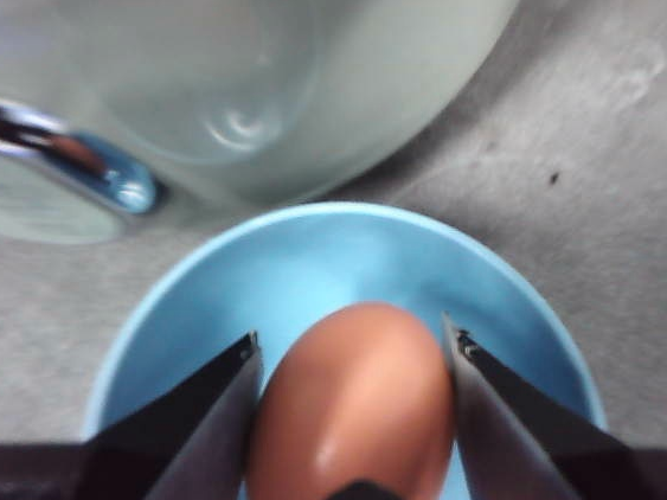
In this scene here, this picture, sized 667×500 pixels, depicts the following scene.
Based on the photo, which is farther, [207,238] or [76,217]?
[207,238]

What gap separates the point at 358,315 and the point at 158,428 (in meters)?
0.045

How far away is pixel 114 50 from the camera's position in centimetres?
8.3

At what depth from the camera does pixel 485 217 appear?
0.609ft

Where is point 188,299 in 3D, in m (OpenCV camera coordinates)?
(-0.039, 0.013, 0.148)

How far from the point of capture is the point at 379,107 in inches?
5.33

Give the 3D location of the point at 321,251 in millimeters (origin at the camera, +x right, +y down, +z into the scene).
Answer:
(-3, 1, 152)

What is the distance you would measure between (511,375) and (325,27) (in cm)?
7.7

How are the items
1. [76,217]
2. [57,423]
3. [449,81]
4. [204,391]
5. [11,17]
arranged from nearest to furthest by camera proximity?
[11,17], [204,391], [76,217], [449,81], [57,423]

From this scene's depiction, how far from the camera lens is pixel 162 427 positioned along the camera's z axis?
8.6cm

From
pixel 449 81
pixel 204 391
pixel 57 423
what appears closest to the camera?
pixel 204 391

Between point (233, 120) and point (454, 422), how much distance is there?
0.078 m

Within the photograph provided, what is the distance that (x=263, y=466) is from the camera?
0.099 meters

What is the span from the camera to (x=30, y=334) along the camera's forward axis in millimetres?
202

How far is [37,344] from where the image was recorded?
0.657 ft

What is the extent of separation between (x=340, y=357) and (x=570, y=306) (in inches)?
4.17

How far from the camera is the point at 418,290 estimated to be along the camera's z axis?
0.517 feet

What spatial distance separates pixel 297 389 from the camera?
0.102 metres

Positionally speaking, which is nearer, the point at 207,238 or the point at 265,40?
the point at 265,40

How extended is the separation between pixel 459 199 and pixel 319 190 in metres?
0.058

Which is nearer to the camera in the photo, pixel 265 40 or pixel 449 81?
pixel 265 40

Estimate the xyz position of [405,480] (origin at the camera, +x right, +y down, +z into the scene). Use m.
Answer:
(0.012, 0.040, 0.093)

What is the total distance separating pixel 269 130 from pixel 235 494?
7.6 centimetres
